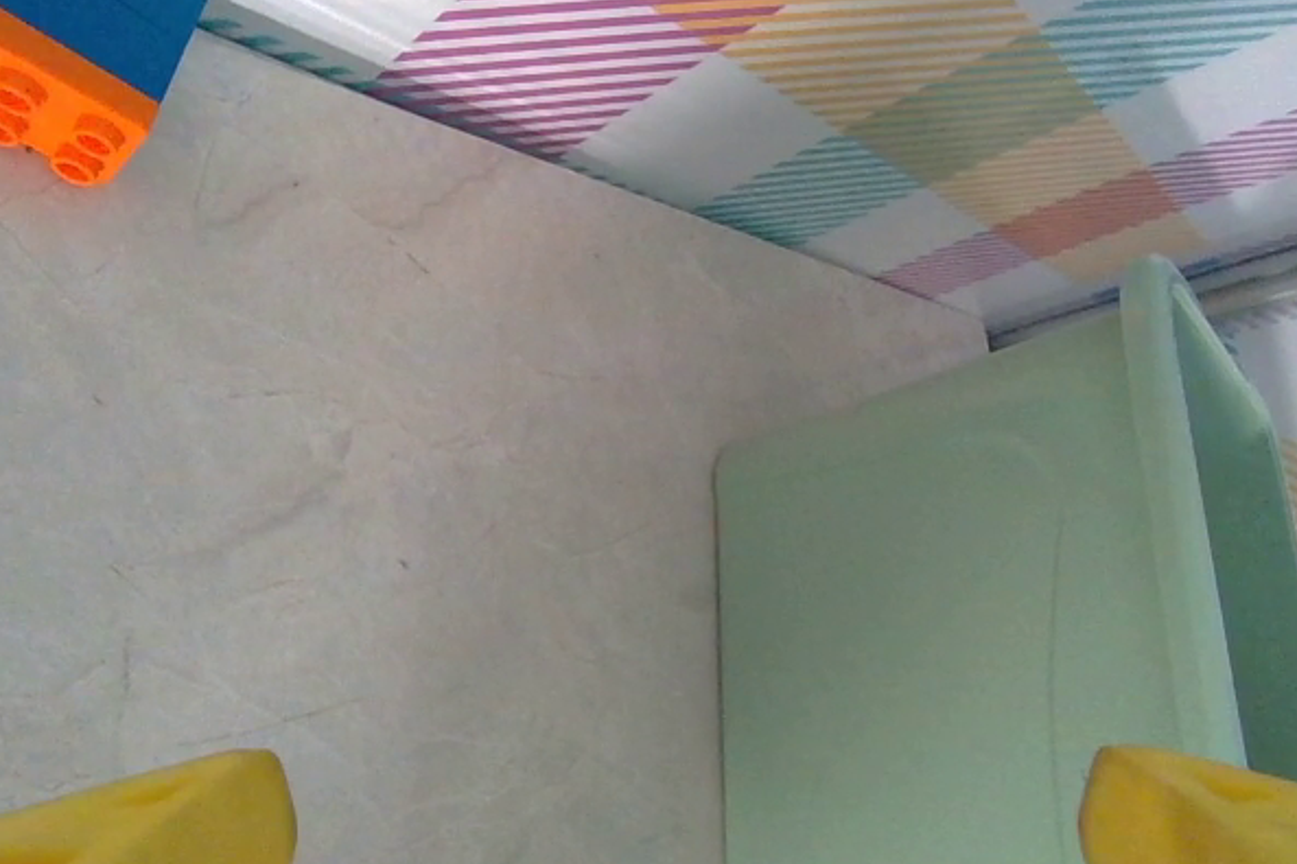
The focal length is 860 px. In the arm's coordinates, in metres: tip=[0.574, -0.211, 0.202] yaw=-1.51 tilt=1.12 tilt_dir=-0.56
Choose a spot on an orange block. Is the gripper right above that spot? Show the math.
Orange block: at (57, 106)
Where the gripper would land: (113, 799)
Gap right in the image ~ -0.052 m
Gap up in the image ~ 0.147 m
Image right, in the arm's axes = (cos(yaw), sin(yaw)) = (cos(-1.51), sin(-1.51)) = (0.061, -0.998)
Image up, in the arm's axes = (-sin(yaw), cos(yaw)) = (0.998, 0.061)
Move = gap right * image right + gap up * image up = -0.052 * (0.061, -0.998) + 0.147 * (0.998, 0.061) = (0.144, 0.061) m
New position = tip + move = (0.574, -0.211) + (0.144, 0.061) = (0.718, -0.150) m
Length of the move = sqrt(0.144**2 + 0.061**2) = 0.156 m
Lined up (within 0.02 m)? 0.156 >= 0.02, so no
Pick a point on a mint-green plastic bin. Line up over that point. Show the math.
Mint-green plastic bin: at (1009, 567)
Where the gripper would land: (113, 799)
Gap right in the image ~ 0.201 m
Gap up in the image ~ 0.070 m
Image right, in the arm's axes = (cos(yaw), sin(yaw)) = (cos(-1.51), sin(-1.51)) = (0.061, -0.998)
Image up, in the arm's axes = (-sin(yaw), cos(yaw)) = (0.998, 0.061)
Move = gap right * image right + gap up * image up = 0.201 * (0.061, -0.998) + 0.070 * (0.998, 0.061) = (0.082, -0.196) m
New position = tip + move = (0.574, -0.211) + (0.082, -0.196) = (0.656, -0.407) m
Length of the move = sqrt(0.082**2 + (-0.196)**2) = 0.212 m
Lined up before the move (within 0.02 m)? 0.212 >= 0.02, so no
